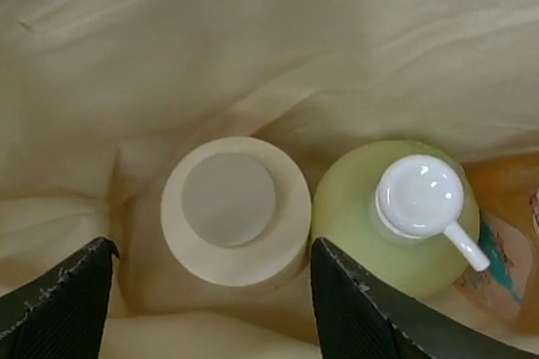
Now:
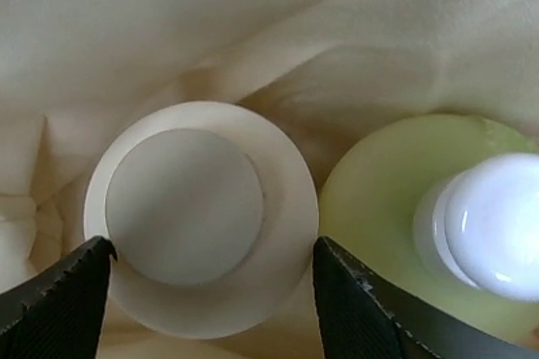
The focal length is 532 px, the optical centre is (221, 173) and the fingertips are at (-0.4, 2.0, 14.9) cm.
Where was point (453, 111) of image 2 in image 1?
[397, 138]
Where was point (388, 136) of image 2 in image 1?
[354, 154]
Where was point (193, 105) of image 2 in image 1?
[233, 139]
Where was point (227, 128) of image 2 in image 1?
[254, 152]
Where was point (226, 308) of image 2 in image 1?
[244, 279]
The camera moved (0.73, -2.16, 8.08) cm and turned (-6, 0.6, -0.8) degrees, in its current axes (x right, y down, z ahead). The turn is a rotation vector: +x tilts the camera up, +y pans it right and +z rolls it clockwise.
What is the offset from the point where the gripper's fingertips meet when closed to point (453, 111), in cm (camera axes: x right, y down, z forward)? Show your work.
Match in image 1: (397, 138)
Lens distortion: small
With the camera's turn undone = (397, 138) rotated by (6, -0.6, 0.8) degrees = (394, 84)
Disparity in x = 394 - 453 = -59 px
Pixels from centre = 394 - 221 = 173 px
Depth = (focal length × move right - pixels from centre × move ahead) / disparity = (532 × 0.73 - 173 × 8.08) / (-59) = (388.36 - 1397.84) / (-59) = -1009.48 / (-59) = 17.1 cm
Right of the camera = (x - centre x) × depth / focal length = (453 - 221) × 17.1 / 532 = 7.5 cm
Down from the camera = (y - centre y) × depth / focal length = (111 - 173) × 17.1 / 532 = -2.0 cm
From the fingertips = (right, down, depth) - fingertips = (7.5, -2.0, 17.1) - (-0.4, 2.0, 14.9) = (7.9, -4.0, 2.2) cm
Between the fingers? no
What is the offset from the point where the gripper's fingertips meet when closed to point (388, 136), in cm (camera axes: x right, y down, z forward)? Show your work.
Match in image 1: (354, 154)
Lens distortion: small
With the camera's turn undone = (354, 154) rotated by (6, -0.6, 0.8) degrees = (350, 100)
Disparity in x = 350 - 388 = -38 px
Pixels from centre = 350 - 221 = 129 px
Depth = (focal length × move right - pixels from centre × move ahead) / disparity = (532 × 0.73 - 129 × 8.08) / (-38) = (388.36 - 1042.32) / (-38) = -653.96 / (-38) = 17.2 cm
Right of the camera = (x - centre x) × depth / focal length = (388 - 221) × 17.2 / 532 = 5.4 cm
Down from the camera = (y - centre y) × depth / focal length = (136 - 173) × 17.2 / 532 = -1.2 cm
From the fingertips = (right, down, depth) - fingertips = (5.4, -1.2, 17.2) - (-0.4, 2.0, 14.9) = (5.8, -3.2, 2.3) cm
Between the fingers? no
